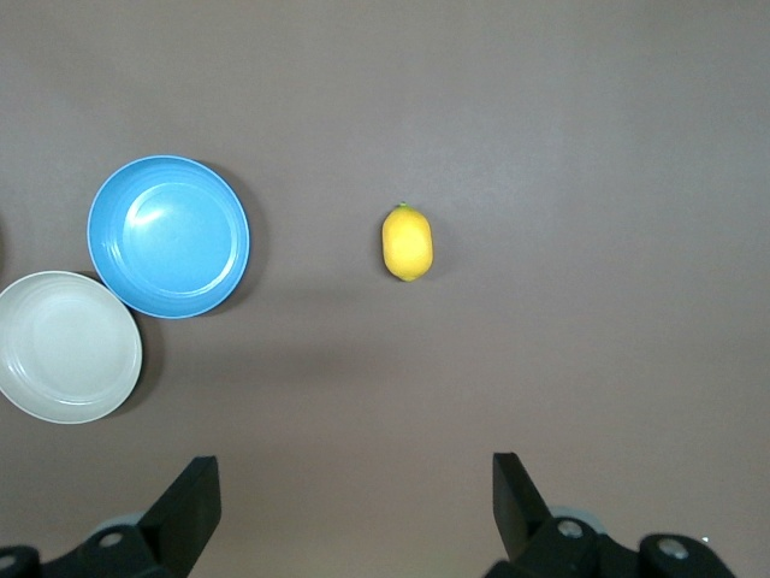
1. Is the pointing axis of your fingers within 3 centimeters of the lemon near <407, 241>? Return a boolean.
False
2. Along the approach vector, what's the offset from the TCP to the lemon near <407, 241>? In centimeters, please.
Around 37.3 centimeters
